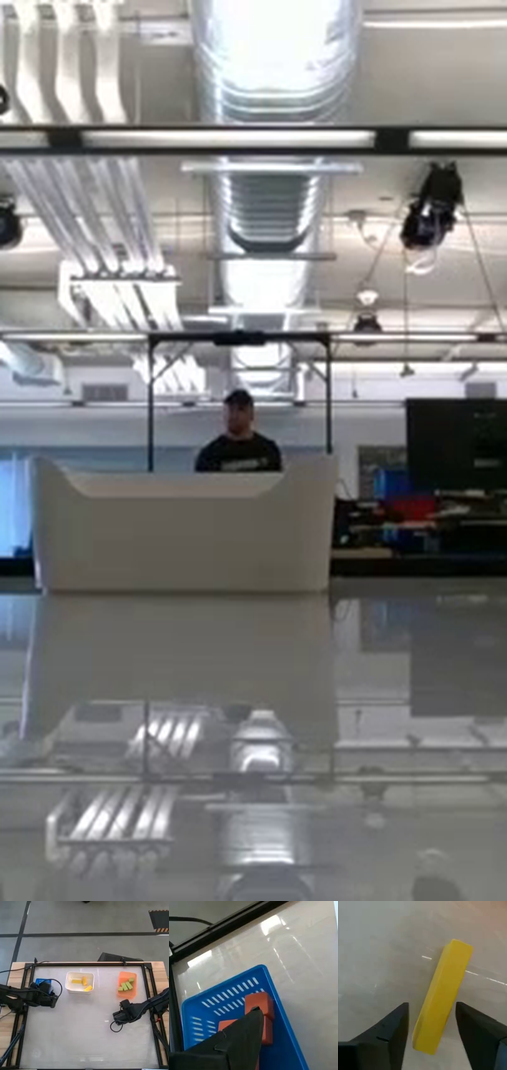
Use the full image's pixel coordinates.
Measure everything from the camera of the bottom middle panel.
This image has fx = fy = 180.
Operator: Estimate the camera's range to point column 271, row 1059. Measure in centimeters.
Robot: 22.6
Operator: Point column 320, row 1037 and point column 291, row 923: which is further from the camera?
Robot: point column 291, row 923
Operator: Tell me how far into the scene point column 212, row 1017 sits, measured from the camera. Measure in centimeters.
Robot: 26.2
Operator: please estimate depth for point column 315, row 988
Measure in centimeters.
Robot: 24.4
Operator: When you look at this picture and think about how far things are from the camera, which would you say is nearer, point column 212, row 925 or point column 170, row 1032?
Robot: point column 170, row 1032
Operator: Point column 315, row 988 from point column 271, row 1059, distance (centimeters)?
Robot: 10.9
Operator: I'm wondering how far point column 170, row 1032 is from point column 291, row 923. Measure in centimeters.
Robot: 25.1
